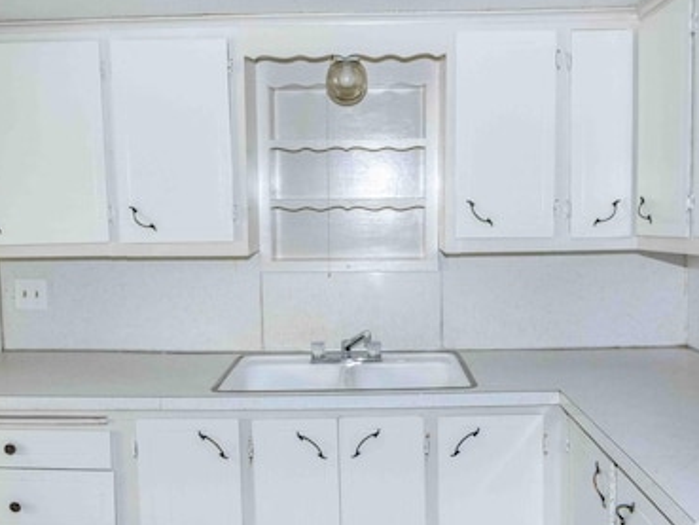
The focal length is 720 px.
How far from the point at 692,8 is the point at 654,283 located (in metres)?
1.11

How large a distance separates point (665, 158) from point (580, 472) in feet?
3.13

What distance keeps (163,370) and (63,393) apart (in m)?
0.37

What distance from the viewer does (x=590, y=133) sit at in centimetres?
240

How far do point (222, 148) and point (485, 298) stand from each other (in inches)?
44.2

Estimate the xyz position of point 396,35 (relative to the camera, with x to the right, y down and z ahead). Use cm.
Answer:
(16, -75, 242)

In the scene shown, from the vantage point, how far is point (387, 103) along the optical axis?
275cm

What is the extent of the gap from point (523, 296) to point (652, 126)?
79 cm

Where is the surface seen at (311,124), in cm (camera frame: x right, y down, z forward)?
(-14, -52, 275)

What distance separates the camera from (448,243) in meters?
2.46

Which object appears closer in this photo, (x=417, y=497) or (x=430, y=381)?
(x=417, y=497)

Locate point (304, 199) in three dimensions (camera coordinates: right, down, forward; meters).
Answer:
(-0.17, -0.24, 2.76)

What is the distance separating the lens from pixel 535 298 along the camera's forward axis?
2742mm

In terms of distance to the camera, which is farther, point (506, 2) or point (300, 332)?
point (300, 332)

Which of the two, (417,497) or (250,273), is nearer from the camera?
(417,497)

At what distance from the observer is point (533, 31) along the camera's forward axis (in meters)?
2.38

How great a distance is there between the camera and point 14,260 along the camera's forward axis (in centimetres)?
282

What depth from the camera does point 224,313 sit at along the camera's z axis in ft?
9.10

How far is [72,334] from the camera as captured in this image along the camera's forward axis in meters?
2.83

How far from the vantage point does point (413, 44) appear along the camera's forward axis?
2.42m

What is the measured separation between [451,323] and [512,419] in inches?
25.3
